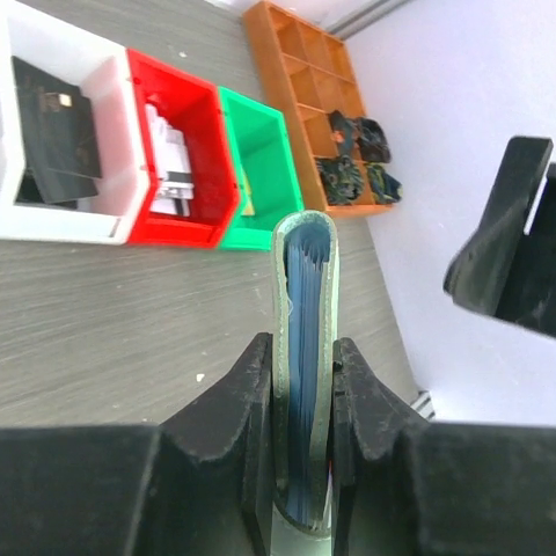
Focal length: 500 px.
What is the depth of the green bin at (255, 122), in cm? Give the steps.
Physical size ≈ 18.4 cm
Edge pixels: (261, 103), (261, 249)
Apparent size = 249 − 103 = 146 px
Distance = focal length × physical size / apparent size = 500 × 18.4 / 146 = 63.0 cm
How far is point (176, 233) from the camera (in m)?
0.516
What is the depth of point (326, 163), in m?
0.784
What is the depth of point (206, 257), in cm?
59.9
